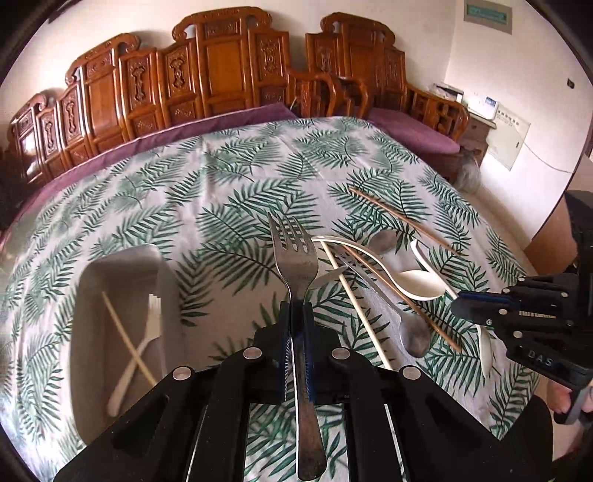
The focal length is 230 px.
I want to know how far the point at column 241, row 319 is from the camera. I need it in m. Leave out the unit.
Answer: 0.220
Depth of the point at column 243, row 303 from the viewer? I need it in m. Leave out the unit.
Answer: 0.233
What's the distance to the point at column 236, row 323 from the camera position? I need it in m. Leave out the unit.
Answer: 0.217
